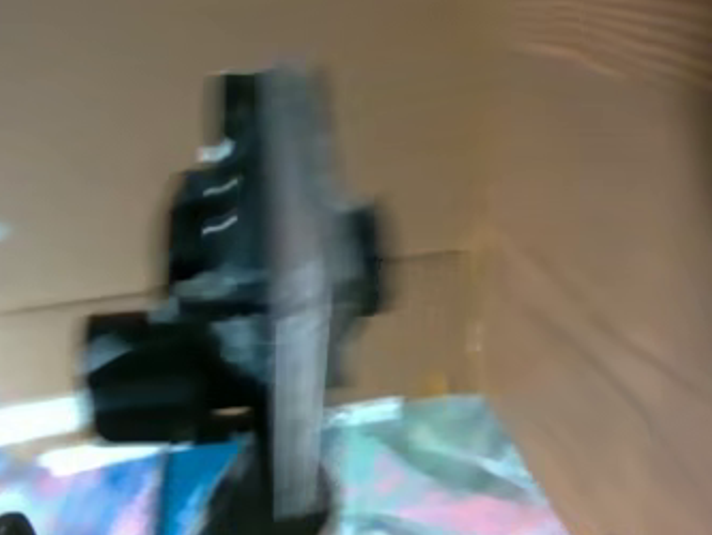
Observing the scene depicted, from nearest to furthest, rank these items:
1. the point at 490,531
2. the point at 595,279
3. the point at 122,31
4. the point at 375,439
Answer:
the point at 595,279
the point at 122,31
the point at 375,439
the point at 490,531

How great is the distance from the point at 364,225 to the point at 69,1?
0.512m

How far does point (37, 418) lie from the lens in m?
0.840

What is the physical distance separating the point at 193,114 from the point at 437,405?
0.505m

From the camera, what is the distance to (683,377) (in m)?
0.459

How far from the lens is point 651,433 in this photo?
0.506 metres

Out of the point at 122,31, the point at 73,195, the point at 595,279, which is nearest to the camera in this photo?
the point at 595,279

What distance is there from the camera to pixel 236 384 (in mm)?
322

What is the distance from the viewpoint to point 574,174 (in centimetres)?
57.5

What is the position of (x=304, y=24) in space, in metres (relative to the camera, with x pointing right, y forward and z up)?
(-0.052, 0.722, 0.249)

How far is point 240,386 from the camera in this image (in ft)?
1.057

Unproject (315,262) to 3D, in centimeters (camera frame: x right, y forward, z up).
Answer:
(-1.5, 26.7, 0.2)

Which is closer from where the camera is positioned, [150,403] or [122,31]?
[150,403]

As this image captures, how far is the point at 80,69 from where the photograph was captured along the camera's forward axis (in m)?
0.703

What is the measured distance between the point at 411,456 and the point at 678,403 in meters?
0.573

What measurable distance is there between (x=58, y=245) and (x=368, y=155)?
0.355 m

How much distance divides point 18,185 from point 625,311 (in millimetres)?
610

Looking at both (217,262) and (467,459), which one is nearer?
(217,262)

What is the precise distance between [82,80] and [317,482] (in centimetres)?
53.5

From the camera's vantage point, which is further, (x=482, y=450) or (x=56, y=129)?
(x=482, y=450)

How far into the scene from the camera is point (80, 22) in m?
0.688

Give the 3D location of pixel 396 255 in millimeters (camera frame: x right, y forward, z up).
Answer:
(50, 842, 14)

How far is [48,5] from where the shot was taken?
67.8 cm
